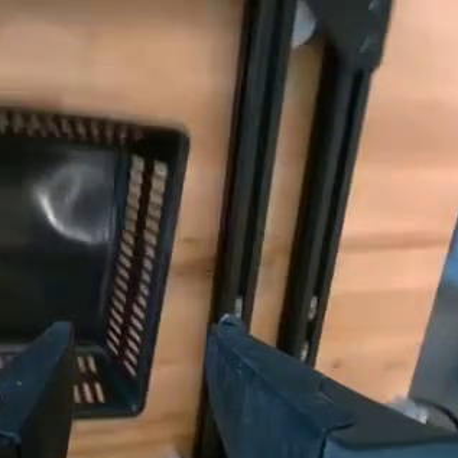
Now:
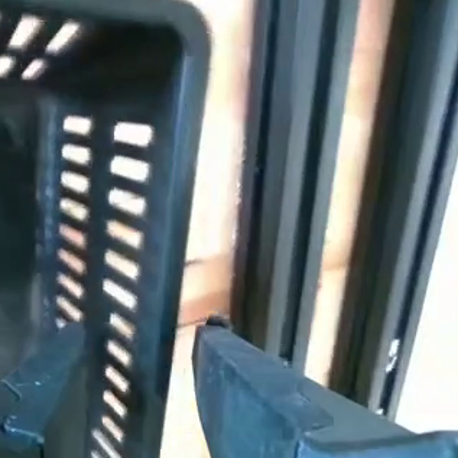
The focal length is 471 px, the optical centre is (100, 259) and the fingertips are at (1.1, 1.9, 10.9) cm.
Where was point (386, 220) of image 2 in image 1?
[308, 224]
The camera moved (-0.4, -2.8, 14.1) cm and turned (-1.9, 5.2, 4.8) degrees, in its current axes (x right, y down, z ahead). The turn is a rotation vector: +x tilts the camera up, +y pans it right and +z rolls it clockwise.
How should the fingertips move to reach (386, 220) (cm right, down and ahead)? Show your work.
In image 1: (308, 224)
Lens distortion: small
Without the rotation = (308, 224) rotated by (1.9, -5.2, -4.8) degrees = (255, 195)
Shift in x = 255 - 386 = -131 px
Pixels from centre = 255 - 100 = 155 px
Depth = (focal length · move right - pixels from centre · move ahead) / shift = (471 · (-0.4) - 155 · 14.1) / (-131) = (-188.4 - 2185.5) / (-131) = -2373.9 / (-131) = 18.1 cm
Right of the camera = (x - centre x) · depth / focal length = (386 - 100) · 18.1 / 471 = 11.0 cm
Down from the camera = (y - centre y) · depth / focal length = (220 - 259) · 18.1 / 471 = -1.5 cm
Offset = (right, down, depth) - fingertips = (11.0, -1.5, 18.1) - (1.1, 1.9, 10.9) = (9.9, -3.4, 7.2) cm
Would closing now pinch that exact spot? no
